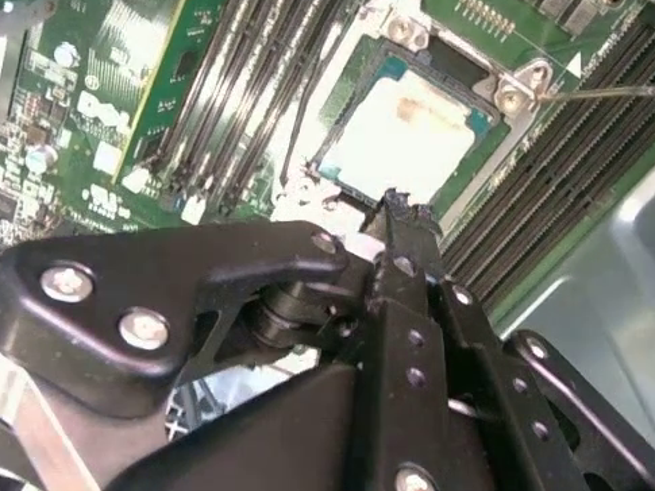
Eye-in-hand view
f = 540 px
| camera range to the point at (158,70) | 16.7 centimetres |
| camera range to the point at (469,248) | 23.0 centimetres |
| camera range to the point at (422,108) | 19.2 centimetres |
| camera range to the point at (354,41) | 18.7 centimetres |
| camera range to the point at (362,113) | 19.4 centimetres |
